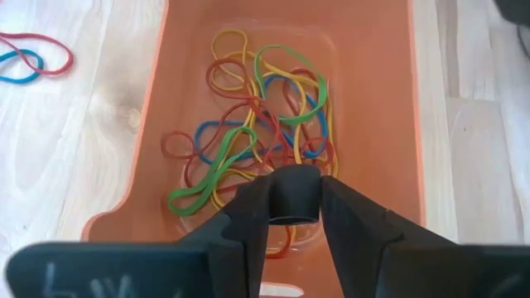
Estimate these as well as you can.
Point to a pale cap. not visible
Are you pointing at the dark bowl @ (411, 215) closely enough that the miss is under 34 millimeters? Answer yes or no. dark bowl not visible
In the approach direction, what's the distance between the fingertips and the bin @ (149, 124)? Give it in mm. 53 millimeters
